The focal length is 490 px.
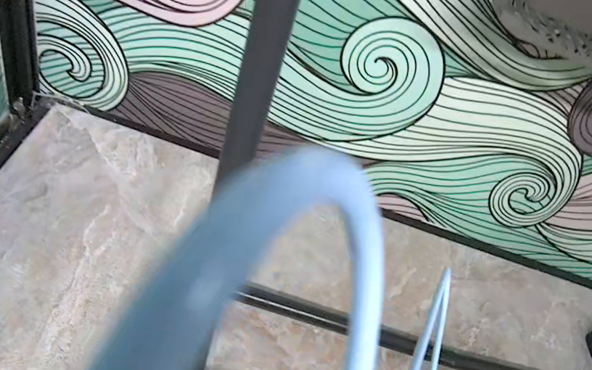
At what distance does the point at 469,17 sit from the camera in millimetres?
575

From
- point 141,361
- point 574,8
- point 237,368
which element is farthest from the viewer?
point 237,368

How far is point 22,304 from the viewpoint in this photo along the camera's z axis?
0.480 metres

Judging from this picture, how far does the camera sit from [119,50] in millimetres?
665

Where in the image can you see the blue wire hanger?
(163, 346)

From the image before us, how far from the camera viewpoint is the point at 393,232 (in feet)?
2.272

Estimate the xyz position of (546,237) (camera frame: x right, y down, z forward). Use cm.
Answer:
(40.7, 8.1, 76.1)

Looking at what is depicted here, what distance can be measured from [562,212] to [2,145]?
2.556 feet

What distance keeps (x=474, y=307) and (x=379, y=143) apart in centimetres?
25.2

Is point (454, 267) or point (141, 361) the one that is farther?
point (454, 267)

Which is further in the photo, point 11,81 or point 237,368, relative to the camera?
point 11,81

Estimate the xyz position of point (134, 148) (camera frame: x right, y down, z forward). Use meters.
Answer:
(-0.209, -0.042, 0.661)

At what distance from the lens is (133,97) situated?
2.322 feet

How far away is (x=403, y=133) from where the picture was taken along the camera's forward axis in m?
0.685

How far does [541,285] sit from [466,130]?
258 millimetres

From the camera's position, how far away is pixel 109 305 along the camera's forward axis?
50.4 cm

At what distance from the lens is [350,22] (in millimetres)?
604

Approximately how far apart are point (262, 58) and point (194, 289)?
0.225 metres
